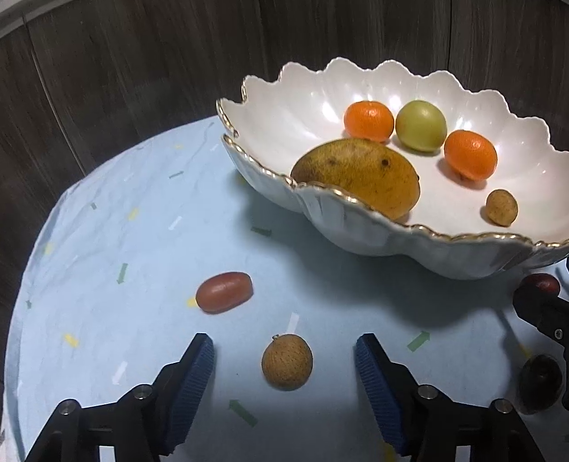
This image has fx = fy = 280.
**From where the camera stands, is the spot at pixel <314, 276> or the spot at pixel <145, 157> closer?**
The spot at pixel <314, 276>.

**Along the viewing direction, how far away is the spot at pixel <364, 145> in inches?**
5.1 inches.

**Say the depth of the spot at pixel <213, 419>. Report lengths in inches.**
3.9 inches.

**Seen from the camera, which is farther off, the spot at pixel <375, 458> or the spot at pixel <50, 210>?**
The spot at pixel <50, 210>.

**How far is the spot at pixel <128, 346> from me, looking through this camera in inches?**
4.9 inches.

